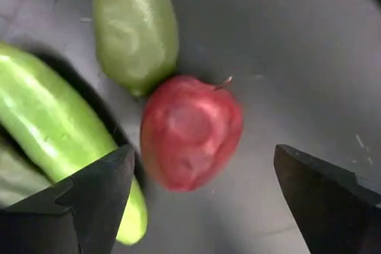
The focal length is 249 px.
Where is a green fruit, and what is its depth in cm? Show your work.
Pixel: (135, 30)
Edges: (96, 39), (178, 39)
Size in pixels = 178 - 96 = 82 px
Physical size: about 5.3 cm
Distance = focal length * physical size / size in pixels = 249 * 5.3 / 82 = 16.1 cm
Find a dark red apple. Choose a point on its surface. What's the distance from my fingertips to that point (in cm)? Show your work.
Where the fingertips would meet: at (211, 157), depth: about 10.9 cm
Dark red apple: at (190, 131), depth: about 15.1 cm
Ahead = object depth - fingertip depth = 15.1 - 10.9 = 4.2 cm
Right of the fingertips: about -0.9 cm
Down from the fingertips: about -0.9 cm
Distance = sqrt(ahead^2 + right^2 + down^2) = sqrt(4.2^2 + (-0.9)^2 + (-0.9)^2) = 4.4 cm
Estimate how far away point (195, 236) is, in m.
0.236
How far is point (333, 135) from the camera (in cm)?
22.8
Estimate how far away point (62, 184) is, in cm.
6.9
